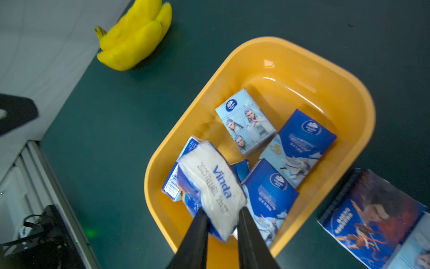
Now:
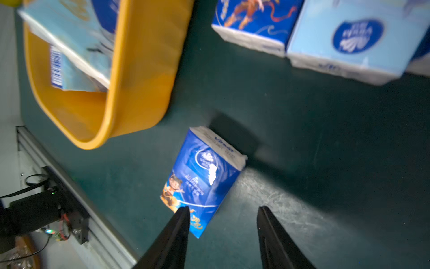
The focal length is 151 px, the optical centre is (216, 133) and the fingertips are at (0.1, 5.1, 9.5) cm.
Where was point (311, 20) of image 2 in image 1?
out of view
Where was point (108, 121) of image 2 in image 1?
out of view
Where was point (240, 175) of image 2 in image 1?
out of view
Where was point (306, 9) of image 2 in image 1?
[394, 263]
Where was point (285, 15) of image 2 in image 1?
[380, 259]
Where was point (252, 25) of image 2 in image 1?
[358, 251]
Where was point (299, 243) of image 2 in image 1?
out of view
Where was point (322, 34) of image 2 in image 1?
out of view
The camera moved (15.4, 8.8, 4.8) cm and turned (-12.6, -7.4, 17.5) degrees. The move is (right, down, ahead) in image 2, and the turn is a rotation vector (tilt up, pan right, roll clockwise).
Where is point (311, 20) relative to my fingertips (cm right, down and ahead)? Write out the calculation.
Match in image 1: out of view, so can't triangulate
Depth by eye ≈ 7.8 cm
Right of the camera ≈ 4.9 cm
Down from the camera ≈ -5.5 cm
From the fingertips = (right, down, depth) − fingertips = (4.9, -5.5, 7.8) − (0.1, 5.1, 9.5) = (4.8, -10.6, -1.7) cm
Between the fingers? no
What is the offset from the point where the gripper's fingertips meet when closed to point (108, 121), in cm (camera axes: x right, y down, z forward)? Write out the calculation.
Match in image 1: out of view, so can't triangulate
Depth by eye ≈ 10.4 cm
Right of the camera = (x − centre x) × depth ÷ focal length = (108 − 216) × 10.4 ÷ 151 = -7.4 cm
Down from the camera = (y − centre y) × depth ÷ focal length = (121 − 133) × 10.4 ÷ 151 = -0.8 cm
From the fingertips = (right, down, depth) − fingertips = (-7.4, -0.8, 10.4) − (0.1, 5.1, 9.5) = (-7.5, -5.9, 0.9) cm
Between the fingers? no
